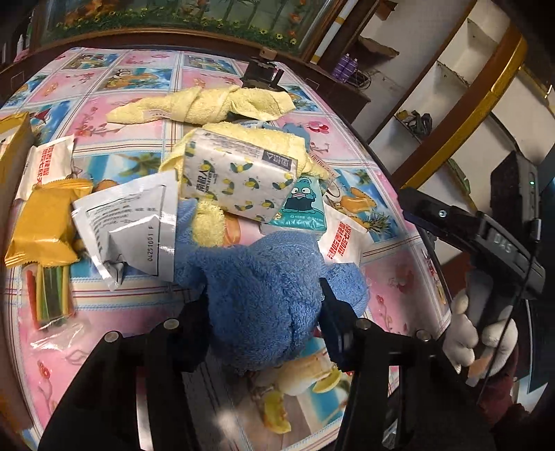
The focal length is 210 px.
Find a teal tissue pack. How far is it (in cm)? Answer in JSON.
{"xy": [301, 212], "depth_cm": 18.0}
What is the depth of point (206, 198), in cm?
14.6
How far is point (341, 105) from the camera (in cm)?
135.0
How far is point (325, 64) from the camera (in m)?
1.218
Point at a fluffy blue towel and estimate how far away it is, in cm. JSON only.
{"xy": [264, 293], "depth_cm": 9.3}
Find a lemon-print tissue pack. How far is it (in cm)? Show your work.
Position in the image: (247, 179)
Edge pixels: (183, 159), (288, 194)
Apparent size = sqrt((288 - 183)^2 + (194 - 159)^2) = 111 px
Physical size: about 7.1 cm
Depth = focal length * physical size / apparent size = 210 * 7.1 / 111 = 13.4 cm
